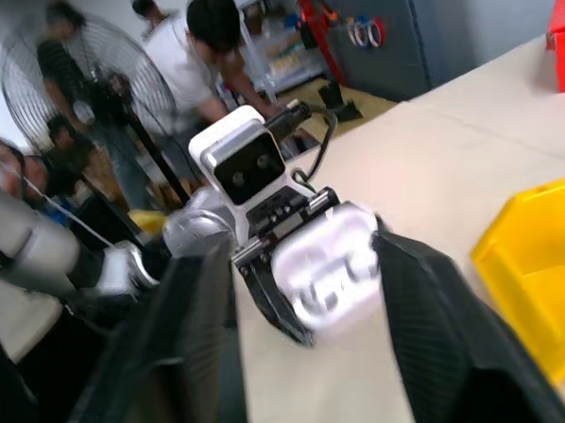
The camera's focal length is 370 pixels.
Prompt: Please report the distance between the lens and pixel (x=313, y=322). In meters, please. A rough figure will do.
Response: 0.18

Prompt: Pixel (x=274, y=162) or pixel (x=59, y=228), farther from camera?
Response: pixel (x=59, y=228)

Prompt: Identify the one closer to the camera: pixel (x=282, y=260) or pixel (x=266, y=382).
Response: pixel (x=282, y=260)

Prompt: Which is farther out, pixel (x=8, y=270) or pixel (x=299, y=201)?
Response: pixel (x=8, y=270)

